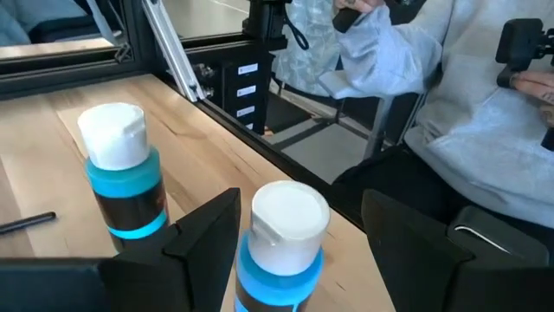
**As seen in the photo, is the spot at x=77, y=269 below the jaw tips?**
Yep.

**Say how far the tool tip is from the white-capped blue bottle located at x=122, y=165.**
It measures 3 in.

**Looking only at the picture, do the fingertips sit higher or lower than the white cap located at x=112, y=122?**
In the picture, the fingertips appear lower than the white cap located at x=112, y=122.

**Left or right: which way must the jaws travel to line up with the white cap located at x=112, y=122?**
I'm going with left.

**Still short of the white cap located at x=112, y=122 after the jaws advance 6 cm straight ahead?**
Nope.

